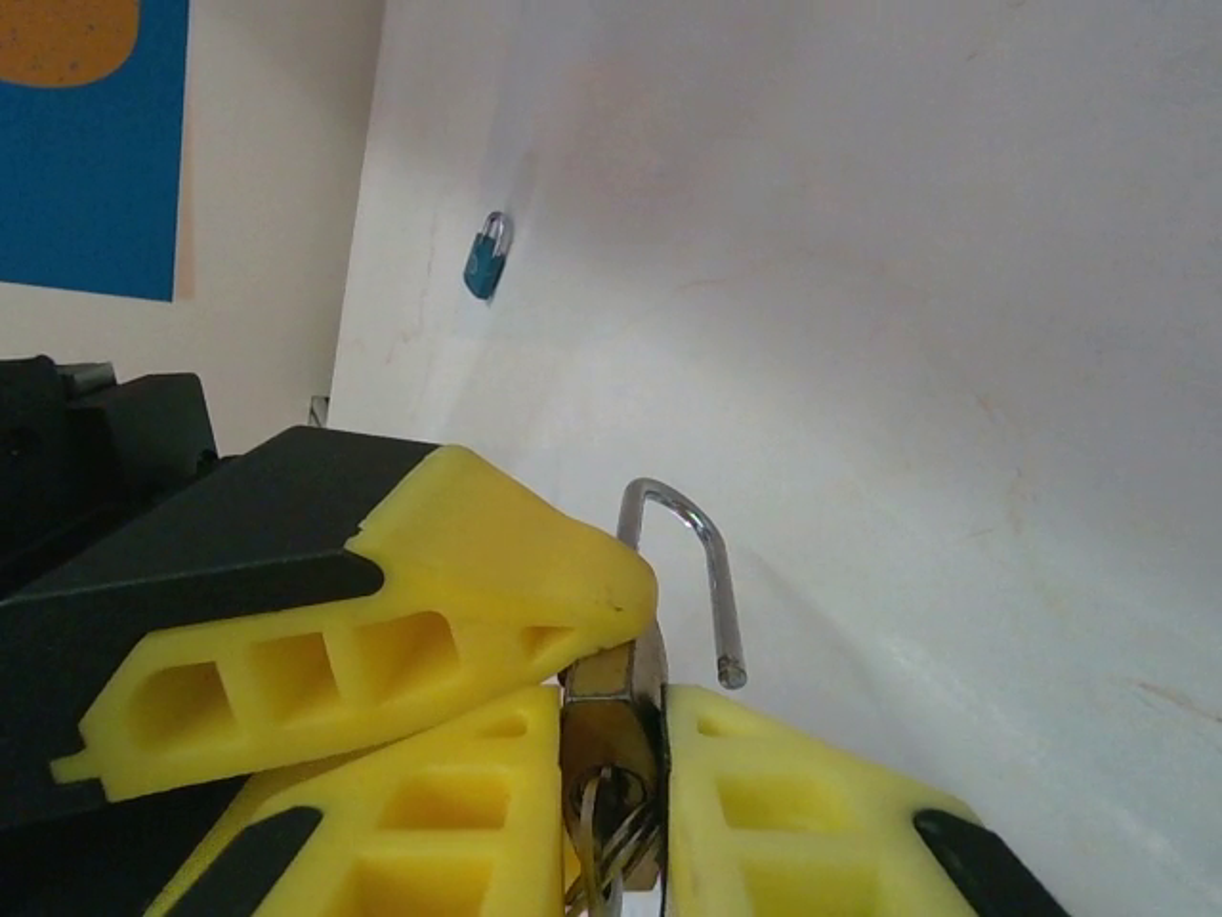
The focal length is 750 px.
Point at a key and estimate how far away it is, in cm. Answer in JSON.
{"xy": [487, 260], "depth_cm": 37.2}
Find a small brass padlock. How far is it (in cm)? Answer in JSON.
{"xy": [615, 684], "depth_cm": 8.5}
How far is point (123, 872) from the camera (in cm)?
9.0
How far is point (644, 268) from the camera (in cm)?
27.4
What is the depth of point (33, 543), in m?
0.098
